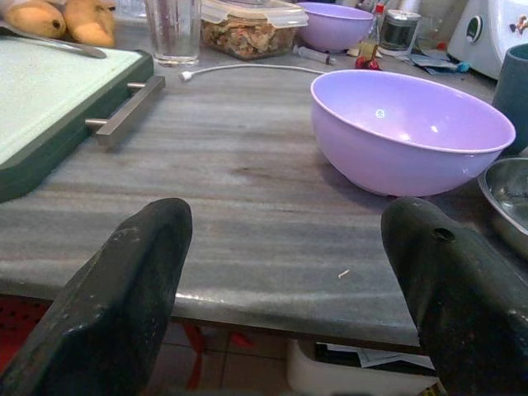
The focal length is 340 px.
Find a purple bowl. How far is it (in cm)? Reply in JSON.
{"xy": [410, 127], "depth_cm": 27.5}
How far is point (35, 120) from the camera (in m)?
0.23
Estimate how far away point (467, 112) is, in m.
0.25
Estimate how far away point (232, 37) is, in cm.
44.7
